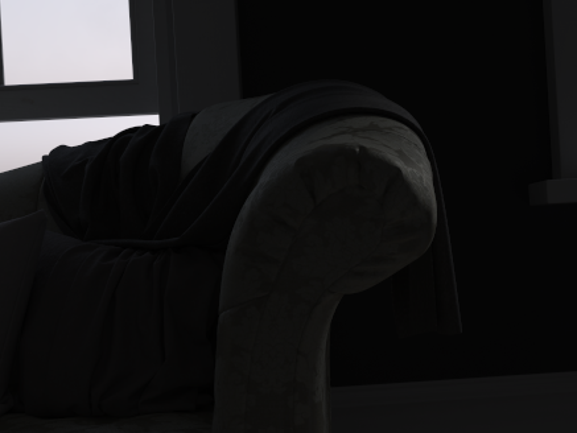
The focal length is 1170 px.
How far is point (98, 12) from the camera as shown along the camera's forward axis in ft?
11.7

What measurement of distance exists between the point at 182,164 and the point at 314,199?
2.98 ft

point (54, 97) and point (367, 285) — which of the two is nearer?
point (367, 285)

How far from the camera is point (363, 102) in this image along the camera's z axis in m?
2.30

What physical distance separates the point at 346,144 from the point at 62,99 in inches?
71.8

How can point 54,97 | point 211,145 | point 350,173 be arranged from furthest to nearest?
point 54,97 → point 211,145 → point 350,173

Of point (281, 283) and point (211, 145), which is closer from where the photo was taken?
point (281, 283)

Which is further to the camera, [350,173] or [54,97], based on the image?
[54,97]

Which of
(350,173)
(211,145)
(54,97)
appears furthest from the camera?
(54,97)

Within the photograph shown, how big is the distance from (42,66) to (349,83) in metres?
1.32

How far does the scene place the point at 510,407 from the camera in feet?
11.6

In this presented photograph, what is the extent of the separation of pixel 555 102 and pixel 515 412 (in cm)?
95

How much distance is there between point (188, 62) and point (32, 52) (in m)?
0.48

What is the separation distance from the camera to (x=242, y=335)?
74.9 inches

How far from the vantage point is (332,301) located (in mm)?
1901

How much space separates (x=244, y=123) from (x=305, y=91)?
18 cm

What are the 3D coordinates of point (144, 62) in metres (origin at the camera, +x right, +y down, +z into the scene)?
(-0.42, -0.46, 3.54)

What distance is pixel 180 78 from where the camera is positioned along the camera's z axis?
3.45m

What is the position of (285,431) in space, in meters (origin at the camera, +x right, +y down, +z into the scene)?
(0.00, 0.35, 1.89)

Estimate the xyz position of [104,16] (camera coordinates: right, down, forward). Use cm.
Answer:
(-54, -59, 357)

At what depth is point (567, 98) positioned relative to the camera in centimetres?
341

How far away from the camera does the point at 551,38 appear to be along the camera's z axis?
345 centimetres

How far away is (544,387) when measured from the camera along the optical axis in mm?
3522
